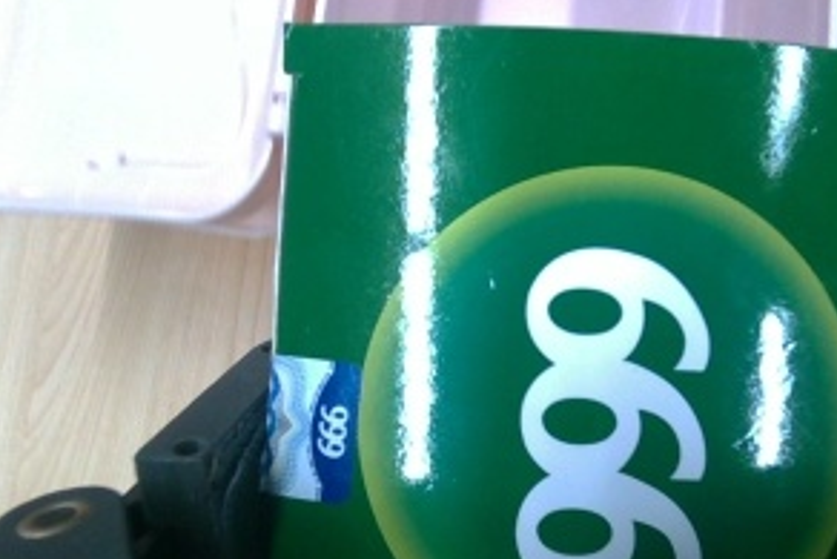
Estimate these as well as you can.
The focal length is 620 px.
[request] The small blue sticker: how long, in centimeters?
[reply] 1.6
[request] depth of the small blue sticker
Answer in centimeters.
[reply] 7.1
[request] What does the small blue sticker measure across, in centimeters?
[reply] 1.0
